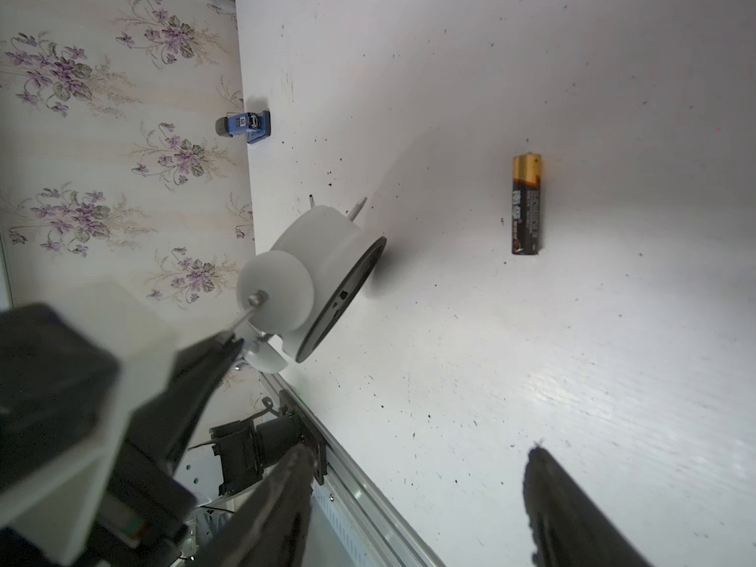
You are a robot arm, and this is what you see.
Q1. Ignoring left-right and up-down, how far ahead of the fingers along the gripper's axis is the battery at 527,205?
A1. About 10.6 cm, forward only.

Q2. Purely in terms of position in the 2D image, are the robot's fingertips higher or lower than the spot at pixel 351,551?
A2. In the 2D image, the robot's fingertips appear higher than the spot at pixel 351,551.

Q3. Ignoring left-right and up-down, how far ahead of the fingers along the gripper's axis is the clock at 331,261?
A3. About 15.9 cm, forward only.

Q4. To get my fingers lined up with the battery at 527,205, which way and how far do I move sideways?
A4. From here, 5.9 cm right.

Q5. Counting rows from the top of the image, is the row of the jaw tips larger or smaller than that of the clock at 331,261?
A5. The row number is larger for the jaw tips.

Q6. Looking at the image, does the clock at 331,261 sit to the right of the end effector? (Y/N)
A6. N.

